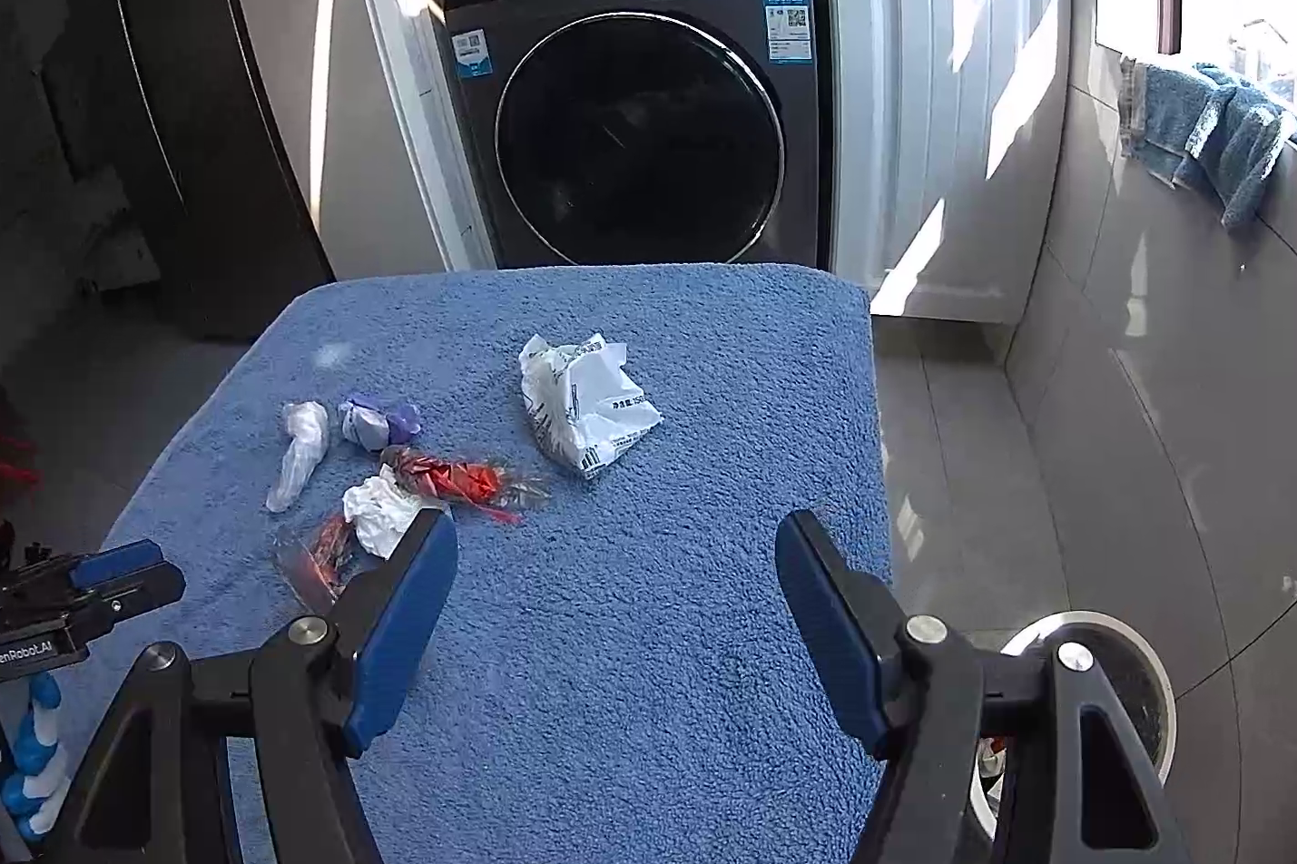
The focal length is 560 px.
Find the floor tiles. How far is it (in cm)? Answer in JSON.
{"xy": [958, 515], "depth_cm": 75.5}
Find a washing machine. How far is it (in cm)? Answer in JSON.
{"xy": [635, 107], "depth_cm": 78.7}
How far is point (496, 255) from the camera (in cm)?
110.1
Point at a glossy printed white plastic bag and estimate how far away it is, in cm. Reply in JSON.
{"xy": [590, 402], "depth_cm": 32.9}
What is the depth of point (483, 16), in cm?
75.2
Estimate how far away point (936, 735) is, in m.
0.050
